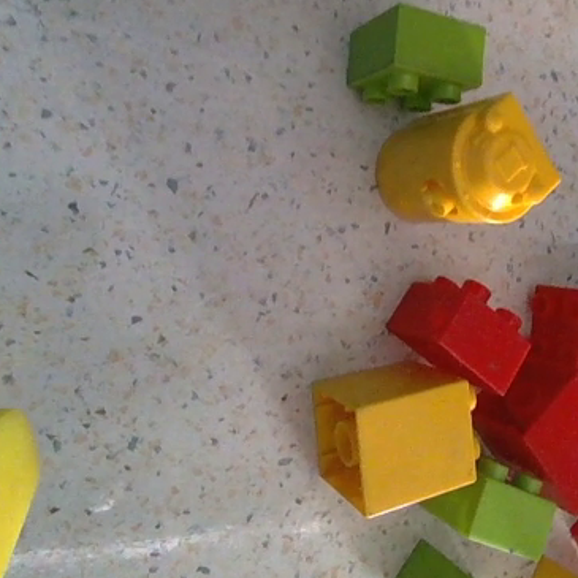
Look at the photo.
What gripper opening do I need for the yellow block located at (396, 439) (inches)?
=> approx. 1.9 inches
Let me check the distance from the yellow block located at (396, 439) to the green brick located at (498, 512). [inches]
=> approx. 1.8 inches
what is distance of the yellow block located at (396, 439) to the camera
[inches]
=> approx. 6.9 inches
